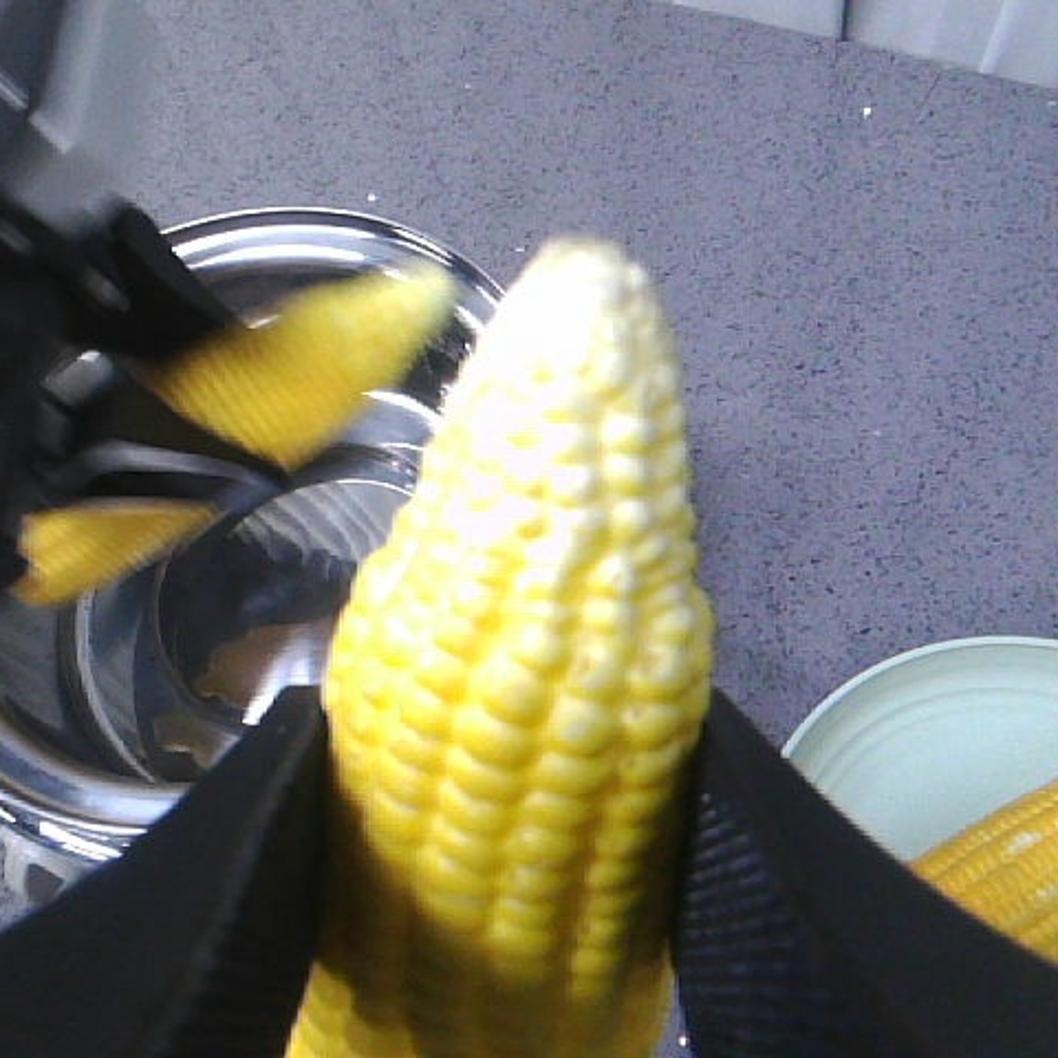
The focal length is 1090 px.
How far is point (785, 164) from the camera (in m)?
0.567
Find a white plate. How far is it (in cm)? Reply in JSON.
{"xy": [951, 728], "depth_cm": 40.6}
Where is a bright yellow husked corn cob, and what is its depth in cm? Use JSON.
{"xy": [523, 640], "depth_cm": 9.5}
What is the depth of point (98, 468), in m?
0.308
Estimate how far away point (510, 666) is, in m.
0.095
